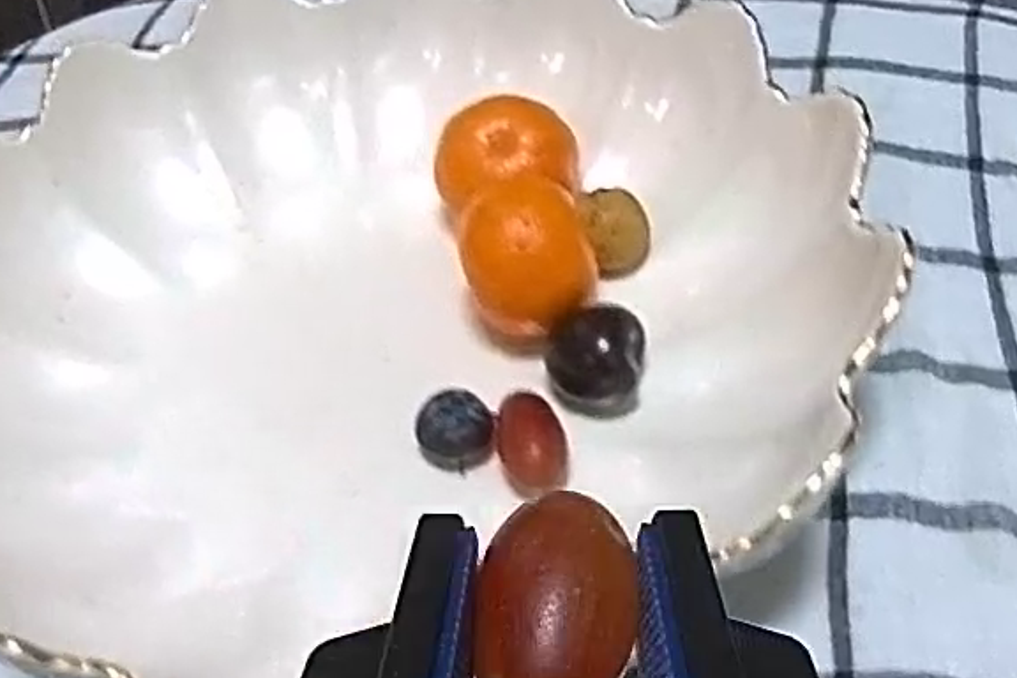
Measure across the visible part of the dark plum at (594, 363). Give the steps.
Actual size: about 3.1 cm
Endpoints: (582, 414), (609, 303)
Size in the image = sqrt((609 - 582)^2 + (414 - 303)^2) = 114 px
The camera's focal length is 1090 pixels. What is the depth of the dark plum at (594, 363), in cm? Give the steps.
Depth = focal length * actual size / size in the image = 1090 * 3.1 / 114 = 29.6 cm
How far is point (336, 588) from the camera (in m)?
0.258
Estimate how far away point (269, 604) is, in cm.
25.4
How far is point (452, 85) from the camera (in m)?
0.379
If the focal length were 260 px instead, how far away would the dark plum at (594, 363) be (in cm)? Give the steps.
Depth = focal length * actual size / size in the image = 260 * 3.1 / 114 = 7.1 cm
